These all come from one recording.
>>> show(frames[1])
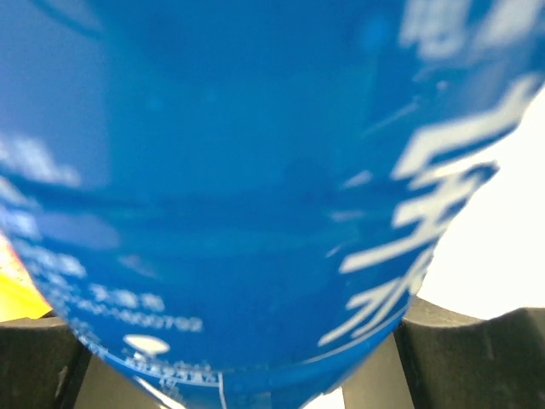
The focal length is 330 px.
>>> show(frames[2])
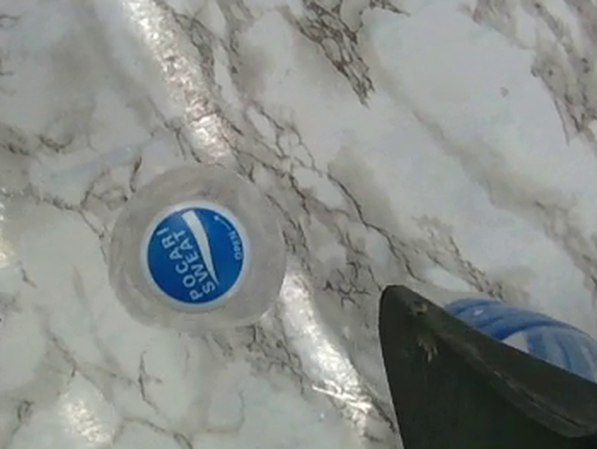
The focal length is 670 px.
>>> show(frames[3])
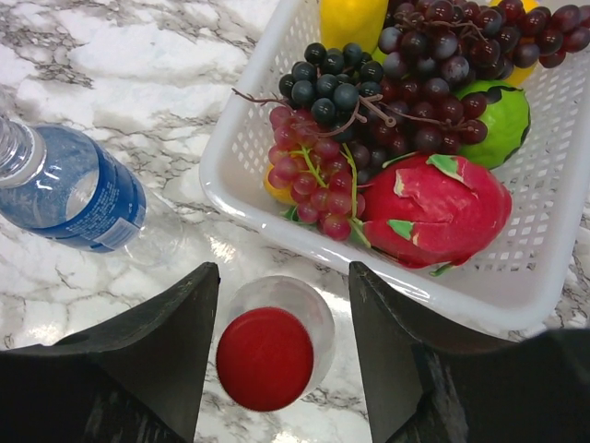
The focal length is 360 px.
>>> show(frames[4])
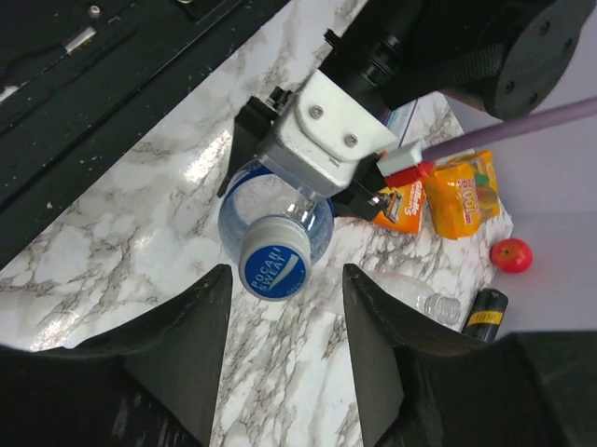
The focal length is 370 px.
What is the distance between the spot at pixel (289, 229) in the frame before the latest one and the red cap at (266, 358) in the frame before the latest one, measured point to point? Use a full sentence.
The vector from the spot at pixel (289, 229) in the frame before the latest one to the red cap at (266, 358) in the frame before the latest one has a length of 0.142 m.
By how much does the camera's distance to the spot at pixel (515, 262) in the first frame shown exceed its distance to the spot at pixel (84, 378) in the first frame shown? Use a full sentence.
The camera's distance to the spot at pixel (515, 262) in the first frame shown is greater than its distance to the spot at pixel (84, 378) in the first frame shown by 0.166 m.
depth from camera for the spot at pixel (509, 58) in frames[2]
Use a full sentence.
The scene depth at the spot at pixel (509, 58) in frames[2] is 0.404 m.
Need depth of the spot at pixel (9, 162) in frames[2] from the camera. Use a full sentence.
The camera is separated from the spot at pixel (9, 162) in frames[2] by 0.365 m.
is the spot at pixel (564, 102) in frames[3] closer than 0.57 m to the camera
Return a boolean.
True
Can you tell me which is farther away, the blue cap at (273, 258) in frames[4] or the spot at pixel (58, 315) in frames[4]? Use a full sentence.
Of the blue cap at (273, 258) in frames[4] and the spot at pixel (58, 315) in frames[4], the one farther from the camera is the spot at pixel (58, 315) in frames[4].
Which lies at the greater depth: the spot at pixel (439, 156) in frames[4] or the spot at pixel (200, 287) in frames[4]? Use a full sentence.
Given the spot at pixel (439, 156) in frames[4] and the spot at pixel (200, 287) in frames[4], the farther one from the lens is the spot at pixel (439, 156) in frames[4].
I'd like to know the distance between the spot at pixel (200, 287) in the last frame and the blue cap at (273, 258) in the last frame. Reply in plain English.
Straight-line distance, the spot at pixel (200, 287) in the last frame to the blue cap at (273, 258) in the last frame: 0.035 m.
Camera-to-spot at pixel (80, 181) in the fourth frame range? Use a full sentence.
Measured from the camera, the spot at pixel (80, 181) in the fourth frame is 0.362 m away.
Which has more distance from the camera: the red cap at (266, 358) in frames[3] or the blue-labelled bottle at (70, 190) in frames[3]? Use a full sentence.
Out of the blue-labelled bottle at (70, 190) in frames[3] and the red cap at (266, 358) in frames[3], the one further from the camera is the blue-labelled bottle.
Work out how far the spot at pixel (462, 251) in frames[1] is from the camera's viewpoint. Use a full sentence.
Along the camera's viewing axis, the spot at pixel (462, 251) in frames[1] is 0.246 m out.
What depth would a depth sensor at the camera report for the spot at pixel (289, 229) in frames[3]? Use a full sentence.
The spot at pixel (289, 229) in frames[3] appears at a camera distance of 0.246 m.
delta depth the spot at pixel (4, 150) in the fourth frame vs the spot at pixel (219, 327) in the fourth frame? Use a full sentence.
With the spot at pixel (219, 327) in the fourth frame set to zero depth, the spot at pixel (4, 150) in the fourth frame sits at 0.198 m.
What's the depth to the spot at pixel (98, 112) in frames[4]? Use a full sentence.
The spot at pixel (98, 112) in frames[4] sits 0.368 m from the camera.
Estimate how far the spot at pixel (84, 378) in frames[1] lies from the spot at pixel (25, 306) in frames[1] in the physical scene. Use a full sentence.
The segment joining the spot at pixel (25, 306) in frames[1] and the spot at pixel (84, 378) in frames[1] has a length of 0.212 m.
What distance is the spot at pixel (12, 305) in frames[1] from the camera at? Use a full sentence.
The distance between the lens and the spot at pixel (12, 305) in frames[1] is 0.238 m.
